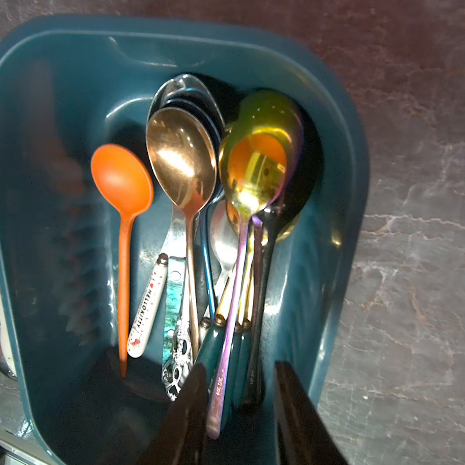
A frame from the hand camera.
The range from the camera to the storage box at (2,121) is 4.6 in.
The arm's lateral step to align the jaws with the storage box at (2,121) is 4.2 in left.
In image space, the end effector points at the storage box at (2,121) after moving up.
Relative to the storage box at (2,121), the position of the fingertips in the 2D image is lower.
